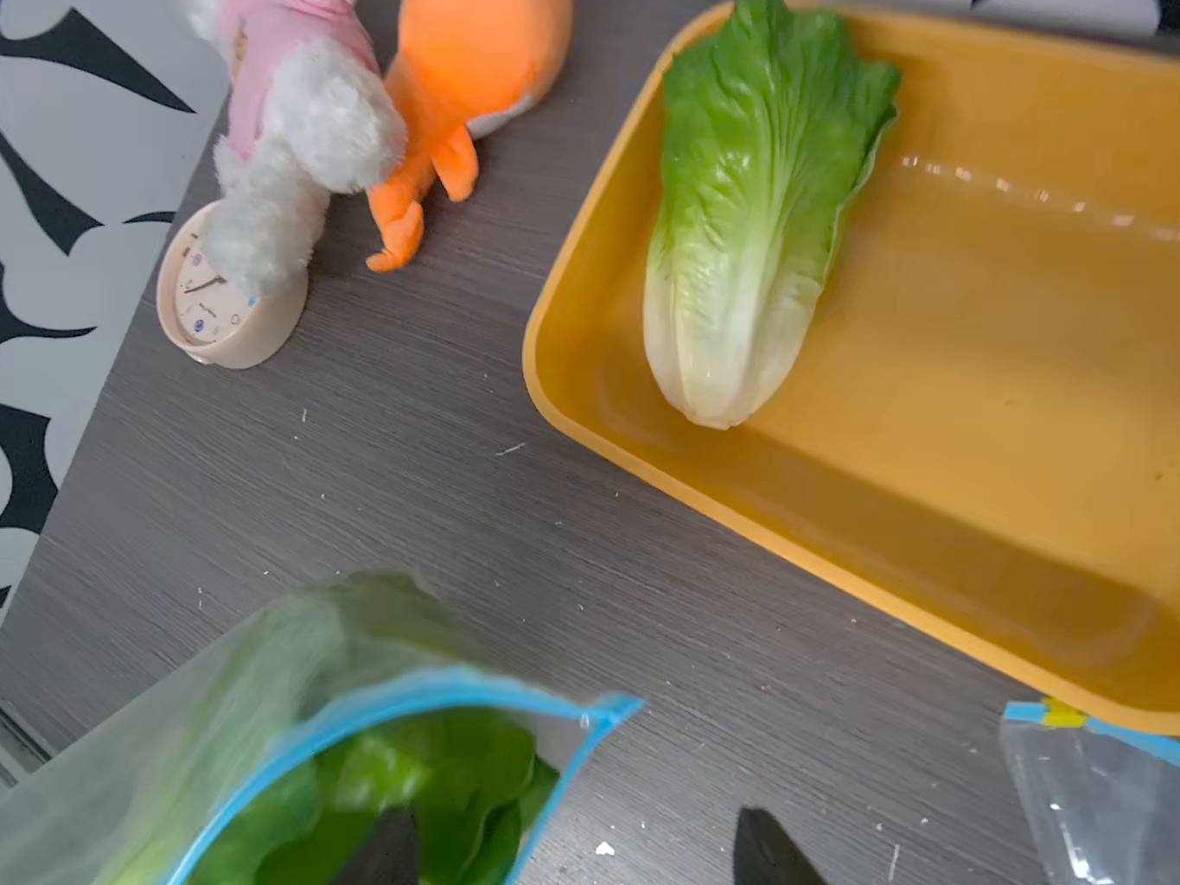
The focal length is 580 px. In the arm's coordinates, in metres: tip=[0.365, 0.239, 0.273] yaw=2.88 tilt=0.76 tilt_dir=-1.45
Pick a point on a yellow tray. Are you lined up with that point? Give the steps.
Yellow tray: at (1050, 432)
Spot straight below the gripper: (742, 705)
Offset right in the image ≈ 0.159 m
Offset up in the image ≈ 0.130 m
Image right, in the arm's axes = (cos(yaw), sin(yaw)) = (cos(2.88), sin(2.88)) = (-0.966, 0.259)
Image up, in the arm's axes = (-sin(yaw), cos(yaw)) = (-0.259, -0.966)
Move = offset right × image right + offset up × image up = 0.159 × (-0.966, 0.259) + 0.130 × (-0.259, -0.966) = (-0.187, -0.084) m
Target = tip + move = (0.365, 0.239) + (-0.187, -0.084) = (0.178, 0.155) m
Distance to move = √((-0.187)² + (-0.084)²) = 0.205 m
Lined up (within 0.02 m)? 0.205 ≥ 0.02, so no
